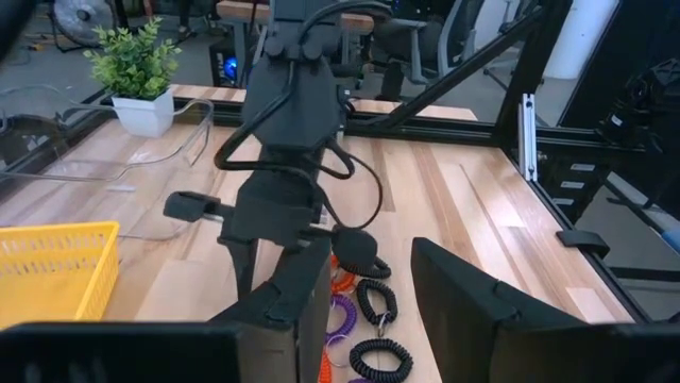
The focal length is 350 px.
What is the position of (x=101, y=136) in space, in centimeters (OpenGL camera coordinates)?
(-38.9, 9.4, -54.9)

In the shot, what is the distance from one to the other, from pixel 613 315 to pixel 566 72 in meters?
3.494

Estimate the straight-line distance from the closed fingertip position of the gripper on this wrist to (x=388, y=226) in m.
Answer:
0.335

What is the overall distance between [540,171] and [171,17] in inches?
158.39

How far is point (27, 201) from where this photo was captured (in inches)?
16.23

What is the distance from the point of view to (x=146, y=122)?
541 millimetres

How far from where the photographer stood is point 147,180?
1.504ft

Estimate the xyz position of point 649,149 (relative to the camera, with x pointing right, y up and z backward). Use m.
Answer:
(0.584, 0.086, -0.647)

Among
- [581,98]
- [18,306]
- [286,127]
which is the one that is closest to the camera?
[286,127]

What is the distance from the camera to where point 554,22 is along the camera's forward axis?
52.2 cm

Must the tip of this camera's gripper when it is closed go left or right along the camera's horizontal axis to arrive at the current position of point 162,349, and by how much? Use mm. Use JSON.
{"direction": "left", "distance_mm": 29}

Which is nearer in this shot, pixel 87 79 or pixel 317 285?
pixel 317 285

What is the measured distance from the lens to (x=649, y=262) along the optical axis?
5.489ft

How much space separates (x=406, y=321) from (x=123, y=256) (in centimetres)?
30.0

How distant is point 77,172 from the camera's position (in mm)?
469

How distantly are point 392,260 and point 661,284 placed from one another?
186.1 centimetres

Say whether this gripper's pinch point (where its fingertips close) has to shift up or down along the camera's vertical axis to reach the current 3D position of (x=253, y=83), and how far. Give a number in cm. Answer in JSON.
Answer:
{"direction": "up", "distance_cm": 8.7}

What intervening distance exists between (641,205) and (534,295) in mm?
2300

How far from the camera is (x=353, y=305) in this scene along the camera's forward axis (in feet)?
1.105

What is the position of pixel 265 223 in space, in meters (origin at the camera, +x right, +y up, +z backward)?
(-0.054, -0.020, -0.240)

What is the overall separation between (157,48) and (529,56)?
1.916 ft

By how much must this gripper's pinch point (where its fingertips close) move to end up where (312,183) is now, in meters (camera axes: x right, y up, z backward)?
(-0.032, 0.027, -0.141)

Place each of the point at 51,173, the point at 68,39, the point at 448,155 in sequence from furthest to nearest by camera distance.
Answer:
the point at 68,39, the point at 448,155, the point at 51,173

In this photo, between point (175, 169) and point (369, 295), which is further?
point (175, 169)

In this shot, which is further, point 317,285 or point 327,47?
point 327,47

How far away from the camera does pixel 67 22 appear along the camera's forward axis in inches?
128.17

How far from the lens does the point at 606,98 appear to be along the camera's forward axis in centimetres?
226.2
